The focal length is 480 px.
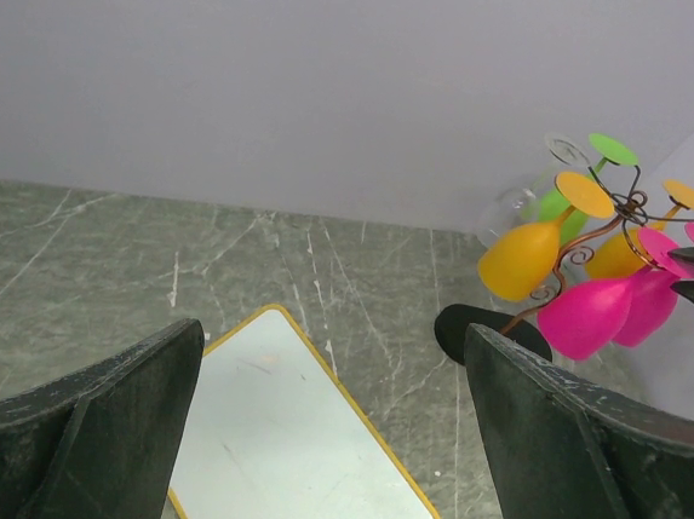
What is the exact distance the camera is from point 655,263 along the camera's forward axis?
19.88 inches

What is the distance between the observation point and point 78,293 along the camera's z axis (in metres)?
0.623

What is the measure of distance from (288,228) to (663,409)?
2.492 feet

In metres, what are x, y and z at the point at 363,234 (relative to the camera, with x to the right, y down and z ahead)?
(0.032, -0.047, 0.901)

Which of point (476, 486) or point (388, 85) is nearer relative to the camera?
point (476, 486)

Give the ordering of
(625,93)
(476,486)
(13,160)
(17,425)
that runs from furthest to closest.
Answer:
1. (625,93)
2. (13,160)
3. (476,486)
4. (17,425)

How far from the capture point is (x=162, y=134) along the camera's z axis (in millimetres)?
703

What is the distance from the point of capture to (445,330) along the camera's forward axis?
78.6cm

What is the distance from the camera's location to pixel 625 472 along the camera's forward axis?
65mm

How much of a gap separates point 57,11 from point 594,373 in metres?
0.986

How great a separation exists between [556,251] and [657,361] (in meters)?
0.491

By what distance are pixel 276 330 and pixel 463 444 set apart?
1.093 ft

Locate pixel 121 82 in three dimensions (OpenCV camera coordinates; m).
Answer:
(-0.302, -0.237, 0.631)

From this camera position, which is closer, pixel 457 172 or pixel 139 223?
pixel 139 223

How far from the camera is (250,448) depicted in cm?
48.7

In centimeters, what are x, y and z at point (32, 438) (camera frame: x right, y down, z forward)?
(-4.6, 2.6, 6.6)

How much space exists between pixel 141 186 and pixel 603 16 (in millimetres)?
745

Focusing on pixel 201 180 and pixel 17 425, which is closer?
pixel 17 425

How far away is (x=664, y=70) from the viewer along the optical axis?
2.574ft

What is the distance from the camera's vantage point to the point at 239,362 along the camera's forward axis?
0.526 metres

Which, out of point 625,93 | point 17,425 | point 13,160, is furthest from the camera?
point 625,93

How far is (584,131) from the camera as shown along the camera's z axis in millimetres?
859

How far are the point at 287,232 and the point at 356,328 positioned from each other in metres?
0.215
